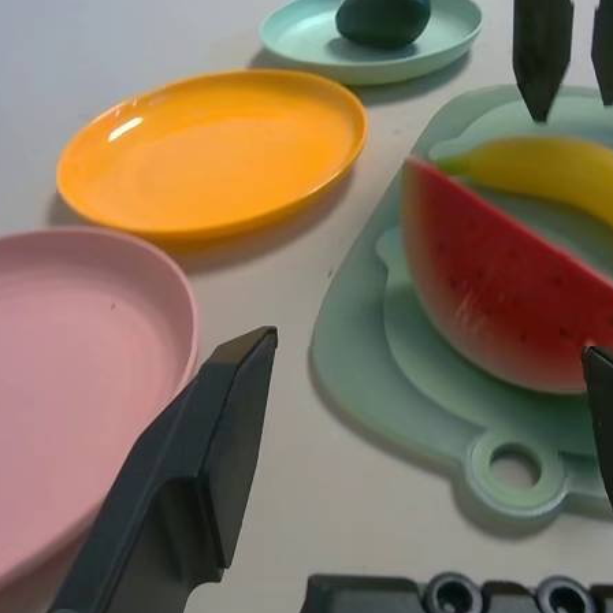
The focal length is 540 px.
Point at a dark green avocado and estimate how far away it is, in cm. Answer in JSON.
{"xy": [382, 17], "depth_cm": 46.3}
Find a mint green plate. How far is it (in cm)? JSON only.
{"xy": [426, 37], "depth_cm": 49.1}
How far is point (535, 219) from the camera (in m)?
0.305
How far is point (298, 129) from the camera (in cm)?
39.8
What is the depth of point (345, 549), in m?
0.196
